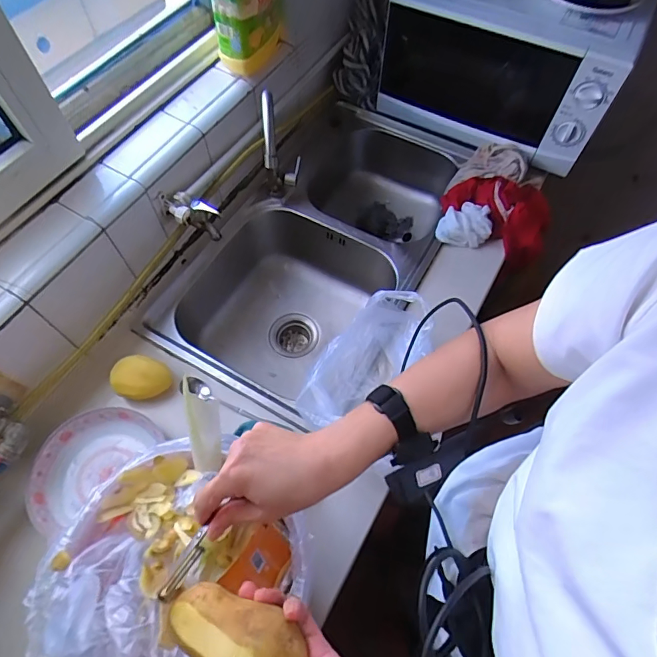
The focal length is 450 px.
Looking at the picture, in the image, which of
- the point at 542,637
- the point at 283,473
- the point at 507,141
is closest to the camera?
the point at 542,637

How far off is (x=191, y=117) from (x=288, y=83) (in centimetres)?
26.9

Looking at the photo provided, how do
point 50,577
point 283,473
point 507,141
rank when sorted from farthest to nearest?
point 507,141 → point 50,577 → point 283,473

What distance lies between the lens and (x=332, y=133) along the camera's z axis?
1089mm

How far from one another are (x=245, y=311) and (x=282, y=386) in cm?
18.8

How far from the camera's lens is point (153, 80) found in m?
0.789

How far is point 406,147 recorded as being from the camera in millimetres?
1067

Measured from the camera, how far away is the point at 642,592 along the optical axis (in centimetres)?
21.0

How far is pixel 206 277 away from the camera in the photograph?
0.954 m

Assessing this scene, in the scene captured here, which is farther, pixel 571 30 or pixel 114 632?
pixel 571 30

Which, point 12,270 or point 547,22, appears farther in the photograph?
point 547,22

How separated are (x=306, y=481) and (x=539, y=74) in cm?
104.6

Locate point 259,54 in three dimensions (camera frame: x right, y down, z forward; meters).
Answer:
(-0.122, -0.481, 0.787)

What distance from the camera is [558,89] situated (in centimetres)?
106.8

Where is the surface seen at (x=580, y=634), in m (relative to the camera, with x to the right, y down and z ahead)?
(0.131, 0.159, 0.233)

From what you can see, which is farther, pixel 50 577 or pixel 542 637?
pixel 50 577

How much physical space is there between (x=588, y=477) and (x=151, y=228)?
0.740 m

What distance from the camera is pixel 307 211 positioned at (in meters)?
0.928

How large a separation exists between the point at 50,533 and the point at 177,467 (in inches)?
11.30

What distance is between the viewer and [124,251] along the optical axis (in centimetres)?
76.5

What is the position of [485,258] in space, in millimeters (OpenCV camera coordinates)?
(310, -138, 887)

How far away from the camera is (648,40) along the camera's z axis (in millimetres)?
843

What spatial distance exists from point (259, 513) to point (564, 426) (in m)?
0.252
